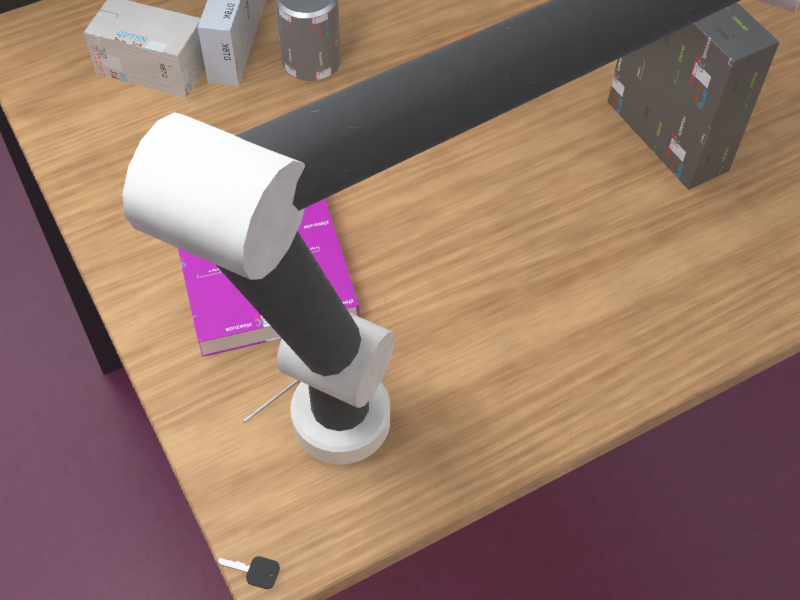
Operator: From the camera, how far is the can @ x=309, y=38?
Robot: The camera is 131 cm from the can @ x=309, y=38.
Operator: What distance separates the box @ x=146, y=46 from the camera?
Robot: Maybe 130 cm.
Operator: Depth to the key @ x=257, y=571, please.
Robot: Somewhere near 101 cm.
